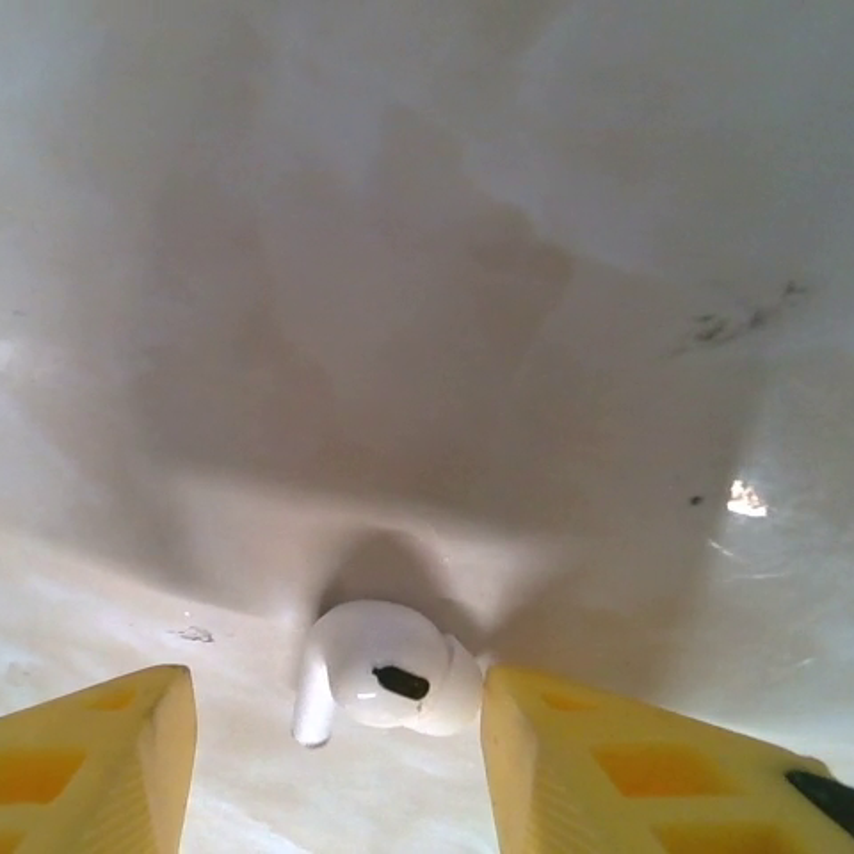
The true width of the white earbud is 1.6 cm.
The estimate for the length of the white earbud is 2.4 cm.
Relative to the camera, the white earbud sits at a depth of 8.8 cm.
